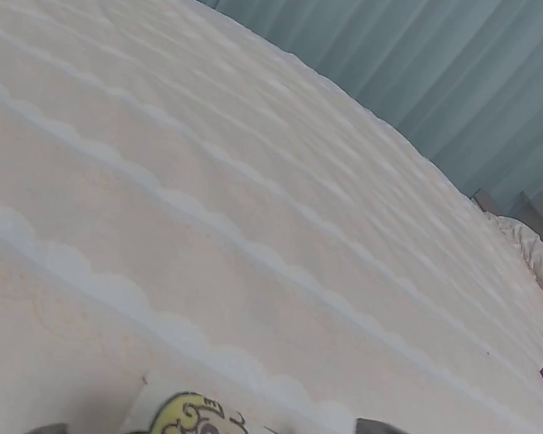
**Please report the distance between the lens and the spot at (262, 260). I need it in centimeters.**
approximately 18.8 centimeters

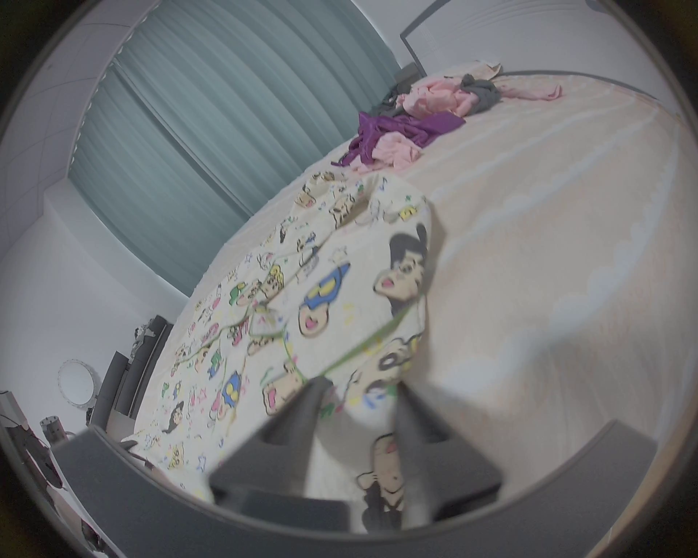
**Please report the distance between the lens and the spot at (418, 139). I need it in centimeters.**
approximately 25.9 centimeters

